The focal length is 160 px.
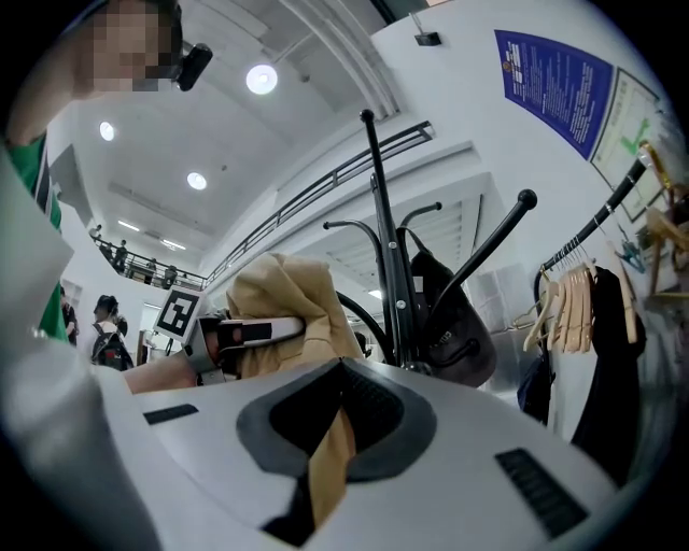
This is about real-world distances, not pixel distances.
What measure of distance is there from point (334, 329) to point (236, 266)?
3.108 metres

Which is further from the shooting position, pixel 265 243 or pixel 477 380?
pixel 265 243

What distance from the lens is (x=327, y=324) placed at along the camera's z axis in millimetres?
185

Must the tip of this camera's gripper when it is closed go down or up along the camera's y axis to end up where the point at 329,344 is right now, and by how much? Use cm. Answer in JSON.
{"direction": "down", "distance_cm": 2.3}

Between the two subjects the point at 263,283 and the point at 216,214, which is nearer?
the point at 263,283

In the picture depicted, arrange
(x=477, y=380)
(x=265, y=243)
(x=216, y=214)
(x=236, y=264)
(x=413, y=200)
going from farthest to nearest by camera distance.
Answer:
(x=216, y=214) > (x=236, y=264) > (x=265, y=243) > (x=413, y=200) > (x=477, y=380)

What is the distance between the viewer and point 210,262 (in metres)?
6.042

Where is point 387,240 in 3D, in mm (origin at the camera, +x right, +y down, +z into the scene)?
(67, -56, 249)

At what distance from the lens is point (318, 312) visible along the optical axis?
0.613 ft

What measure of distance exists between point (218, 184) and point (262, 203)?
160.2 centimetres

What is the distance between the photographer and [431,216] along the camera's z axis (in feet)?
5.476

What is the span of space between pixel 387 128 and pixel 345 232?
2.099 meters

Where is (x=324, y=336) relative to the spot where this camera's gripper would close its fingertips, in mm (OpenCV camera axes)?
(-15, 14, 66)

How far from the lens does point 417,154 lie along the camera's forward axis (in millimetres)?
1072

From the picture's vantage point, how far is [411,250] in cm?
233.5

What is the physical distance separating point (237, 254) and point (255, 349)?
440.8 centimetres

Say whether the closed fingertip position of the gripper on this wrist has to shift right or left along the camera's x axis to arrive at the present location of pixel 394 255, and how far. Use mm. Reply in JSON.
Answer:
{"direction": "right", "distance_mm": 82}

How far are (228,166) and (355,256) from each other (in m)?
4.228

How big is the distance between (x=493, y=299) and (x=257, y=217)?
16.704 ft

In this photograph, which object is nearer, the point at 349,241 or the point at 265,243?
the point at 349,241

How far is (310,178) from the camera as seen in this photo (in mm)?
2823

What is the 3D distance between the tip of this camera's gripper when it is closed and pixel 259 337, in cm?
10.7

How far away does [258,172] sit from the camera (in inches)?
141.39

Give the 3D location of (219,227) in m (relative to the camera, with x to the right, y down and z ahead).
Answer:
(-4.797, -1.849, 5.189)

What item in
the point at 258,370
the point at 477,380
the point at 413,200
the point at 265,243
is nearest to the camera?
the point at 258,370

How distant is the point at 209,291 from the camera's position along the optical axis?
141.19 inches

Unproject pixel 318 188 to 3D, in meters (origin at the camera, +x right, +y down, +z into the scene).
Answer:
(-0.400, -1.327, 2.286)
